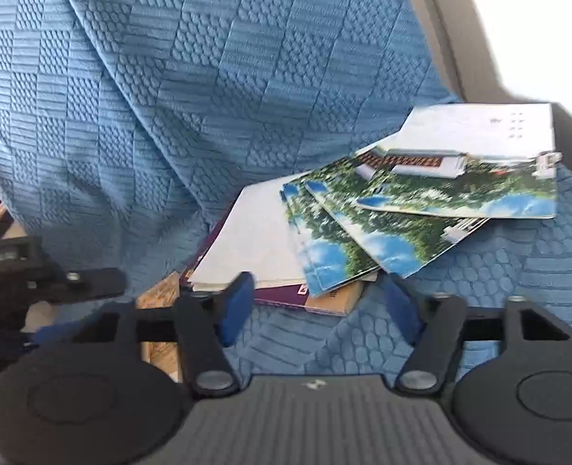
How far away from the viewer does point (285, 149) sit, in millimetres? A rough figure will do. Estimated at 393 mm.
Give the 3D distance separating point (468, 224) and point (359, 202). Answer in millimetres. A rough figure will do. My estimate is 94 mm.
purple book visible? yes
